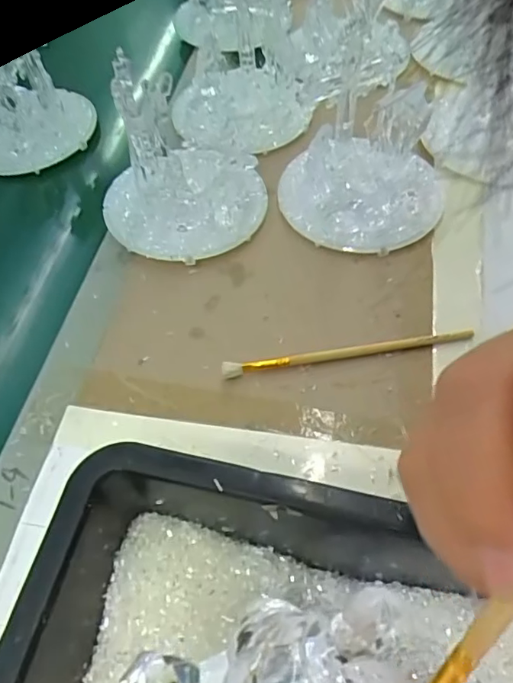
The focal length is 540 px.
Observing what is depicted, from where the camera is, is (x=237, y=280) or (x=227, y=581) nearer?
(x=227, y=581)

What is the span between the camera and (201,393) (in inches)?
13.75

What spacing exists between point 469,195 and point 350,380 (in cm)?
19.7

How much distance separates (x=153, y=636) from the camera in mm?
243

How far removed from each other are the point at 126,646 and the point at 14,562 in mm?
95

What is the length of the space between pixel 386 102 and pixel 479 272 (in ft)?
0.47

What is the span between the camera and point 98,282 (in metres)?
0.41

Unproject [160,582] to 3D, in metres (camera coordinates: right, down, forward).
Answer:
(-0.044, 0.111, 0.249)

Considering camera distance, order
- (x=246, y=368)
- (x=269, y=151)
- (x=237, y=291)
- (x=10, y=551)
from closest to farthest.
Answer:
1. (x=10, y=551)
2. (x=246, y=368)
3. (x=237, y=291)
4. (x=269, y=151)

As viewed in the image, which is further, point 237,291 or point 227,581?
point 237,291

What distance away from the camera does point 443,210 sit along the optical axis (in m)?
0.42

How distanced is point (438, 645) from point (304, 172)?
1.124 feet

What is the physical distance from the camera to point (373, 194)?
0.41 metres

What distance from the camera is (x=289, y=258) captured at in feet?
1.34

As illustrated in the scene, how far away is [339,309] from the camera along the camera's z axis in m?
0.38

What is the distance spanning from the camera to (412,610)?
0.26 m

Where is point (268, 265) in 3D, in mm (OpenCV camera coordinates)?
(9, -57, 406)

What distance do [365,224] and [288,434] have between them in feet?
0.58

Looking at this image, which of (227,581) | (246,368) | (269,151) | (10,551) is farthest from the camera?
(269,151)

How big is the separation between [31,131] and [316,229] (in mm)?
290

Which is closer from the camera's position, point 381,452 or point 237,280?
point 381,452

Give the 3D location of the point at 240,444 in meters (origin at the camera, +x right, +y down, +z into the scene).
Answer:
(-0.009, 0.062, 0.327)

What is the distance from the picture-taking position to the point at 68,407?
345mm
